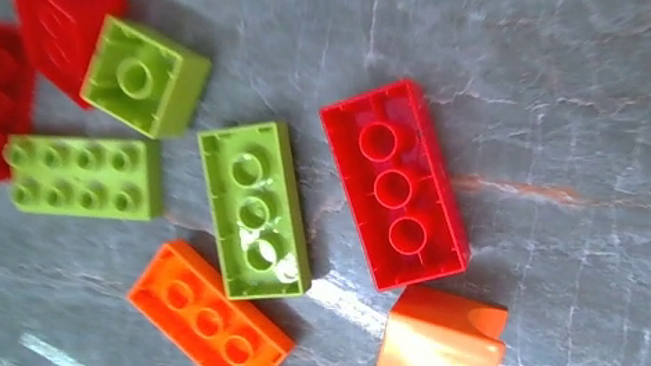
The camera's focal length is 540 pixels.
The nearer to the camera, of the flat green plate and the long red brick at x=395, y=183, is the long red brick.
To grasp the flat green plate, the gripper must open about 0.032 metres.
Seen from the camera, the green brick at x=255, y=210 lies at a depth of 0.204 metres.
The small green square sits 0.195 metres from the camera.
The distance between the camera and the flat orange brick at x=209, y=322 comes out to 0.216 metres.
